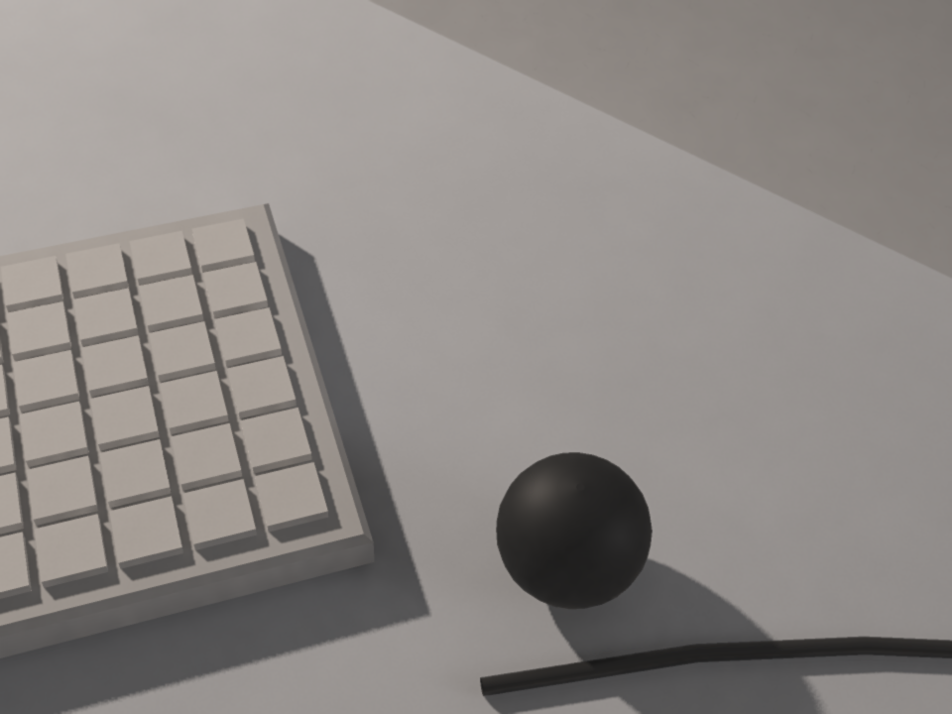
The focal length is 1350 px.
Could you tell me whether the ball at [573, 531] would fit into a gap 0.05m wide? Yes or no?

yes

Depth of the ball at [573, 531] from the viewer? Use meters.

0.325m

